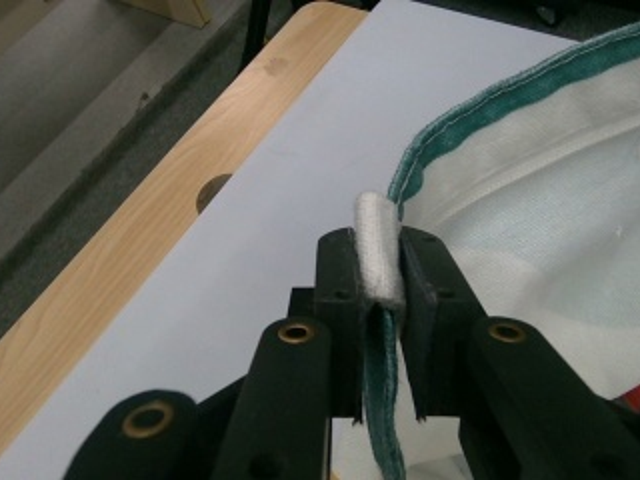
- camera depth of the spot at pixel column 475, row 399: 8 centimeters
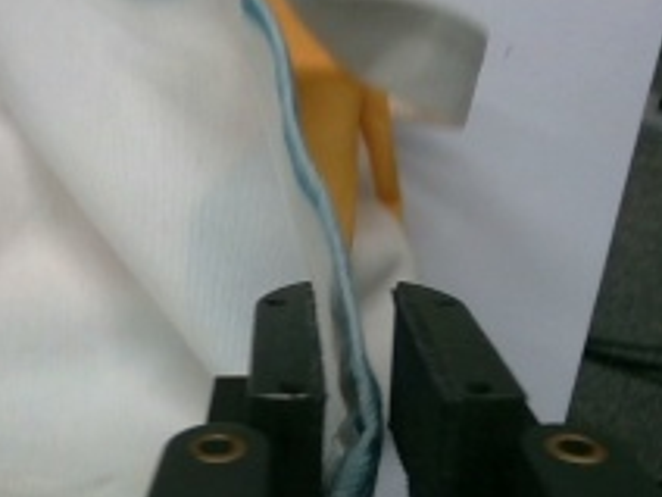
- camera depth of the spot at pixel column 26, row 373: 15 centimeters
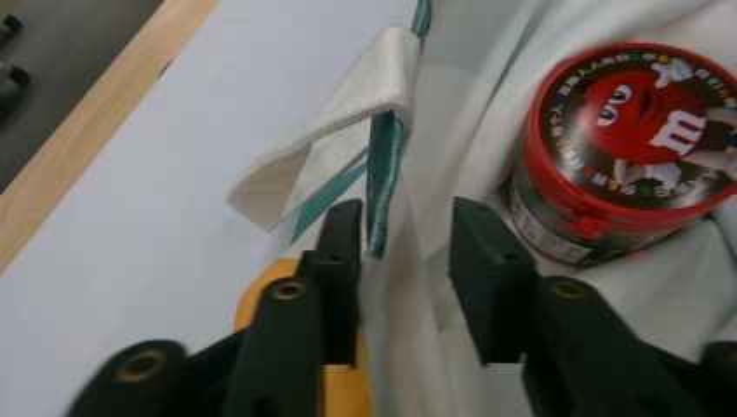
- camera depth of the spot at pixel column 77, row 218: 26 centimeters
